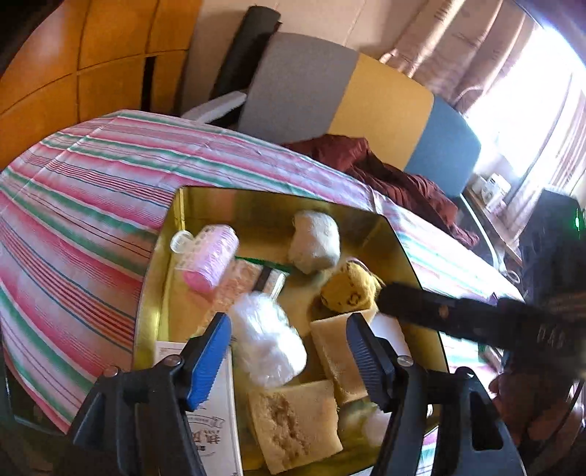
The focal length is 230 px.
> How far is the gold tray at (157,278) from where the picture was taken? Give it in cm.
From the lens, the gold tray at (157,278) is about 17.6 centimetres away.
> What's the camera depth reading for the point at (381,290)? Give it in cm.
The point at (381,290) is at a depth of 11.3 centimetres.
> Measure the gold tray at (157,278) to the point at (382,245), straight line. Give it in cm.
A straight line from the gold tray at (157,278) to the point at (382,245) would be 27.8 centimetres long.
